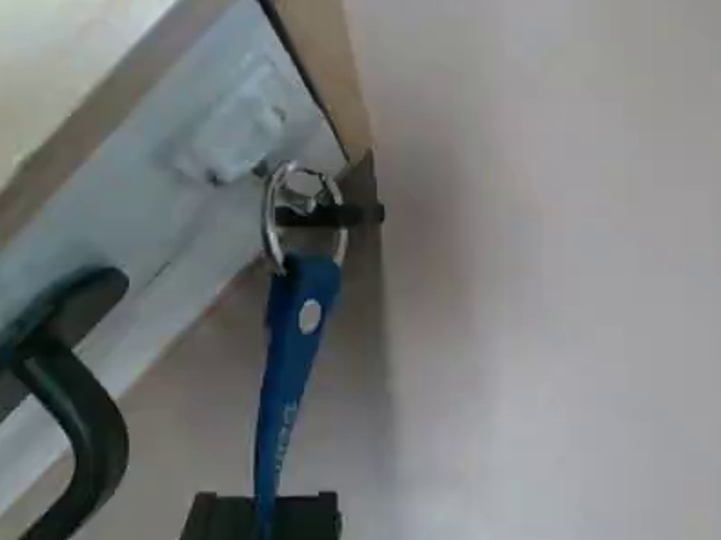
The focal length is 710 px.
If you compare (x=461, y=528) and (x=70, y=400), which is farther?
(x=461, y=528)

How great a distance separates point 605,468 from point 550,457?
2.2 cm

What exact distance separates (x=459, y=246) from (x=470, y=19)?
0.294 ft

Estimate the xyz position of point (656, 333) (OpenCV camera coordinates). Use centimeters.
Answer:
(11.5, 2.5, 28.3)

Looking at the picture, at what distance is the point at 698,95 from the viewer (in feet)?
0.923

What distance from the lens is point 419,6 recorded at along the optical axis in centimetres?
28.8

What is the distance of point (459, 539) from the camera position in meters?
0.287

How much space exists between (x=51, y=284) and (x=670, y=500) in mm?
255

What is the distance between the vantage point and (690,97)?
0.924 ft

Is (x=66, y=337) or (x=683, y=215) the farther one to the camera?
(x=683, y=215)

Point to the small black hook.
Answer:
(357, 215)

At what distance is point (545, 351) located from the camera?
28.5cm

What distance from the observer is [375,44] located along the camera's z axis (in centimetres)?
28.9

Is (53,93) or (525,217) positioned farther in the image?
(525,217)

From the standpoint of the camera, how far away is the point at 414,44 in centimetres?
28.8

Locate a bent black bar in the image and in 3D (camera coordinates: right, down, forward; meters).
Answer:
(95, 422), at (-0.051, 0.030, 0.131)

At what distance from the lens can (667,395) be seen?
283 millimetres

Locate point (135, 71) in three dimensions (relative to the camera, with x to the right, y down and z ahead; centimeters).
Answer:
(-2.8, -2.5, 8.8)

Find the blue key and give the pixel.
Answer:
[292, 333]

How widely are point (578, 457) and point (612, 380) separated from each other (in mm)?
34
